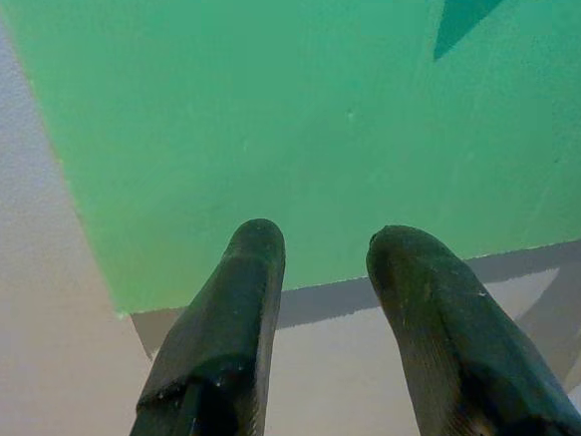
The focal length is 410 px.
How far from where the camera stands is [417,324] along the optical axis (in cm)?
7.3

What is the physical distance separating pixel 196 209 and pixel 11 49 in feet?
0.32

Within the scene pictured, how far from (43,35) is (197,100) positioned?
2.29 inches

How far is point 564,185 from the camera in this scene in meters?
0.27

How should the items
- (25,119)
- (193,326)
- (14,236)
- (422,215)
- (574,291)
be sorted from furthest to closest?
(574,291) > (422,215) > (14,236) > (25,119) > (193,326)

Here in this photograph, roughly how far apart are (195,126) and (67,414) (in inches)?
10.71

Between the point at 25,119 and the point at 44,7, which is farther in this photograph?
the point at 25,119

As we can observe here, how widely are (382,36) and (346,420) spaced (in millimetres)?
428

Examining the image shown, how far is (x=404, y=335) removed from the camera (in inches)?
3.22

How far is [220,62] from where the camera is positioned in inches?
6.49

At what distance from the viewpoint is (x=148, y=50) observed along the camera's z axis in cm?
15.6

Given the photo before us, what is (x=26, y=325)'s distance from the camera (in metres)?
0.25

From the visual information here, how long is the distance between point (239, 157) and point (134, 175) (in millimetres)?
49

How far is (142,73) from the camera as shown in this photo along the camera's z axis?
0.526 feet

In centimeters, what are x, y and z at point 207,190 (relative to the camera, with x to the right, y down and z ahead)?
(-4.1, -1.4, 20.1)

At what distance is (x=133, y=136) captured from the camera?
0.576ft

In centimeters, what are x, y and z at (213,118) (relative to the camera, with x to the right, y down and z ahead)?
(-3.4, -4.4, 17.9)

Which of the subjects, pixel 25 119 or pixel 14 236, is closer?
pixel 25 119

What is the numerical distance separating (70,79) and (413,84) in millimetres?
149

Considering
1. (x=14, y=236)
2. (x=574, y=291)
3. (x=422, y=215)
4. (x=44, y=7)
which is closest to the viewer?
(x=44, y=7)

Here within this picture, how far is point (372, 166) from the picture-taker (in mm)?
218

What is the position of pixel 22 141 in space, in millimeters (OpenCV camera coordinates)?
(-114, -33, 174)
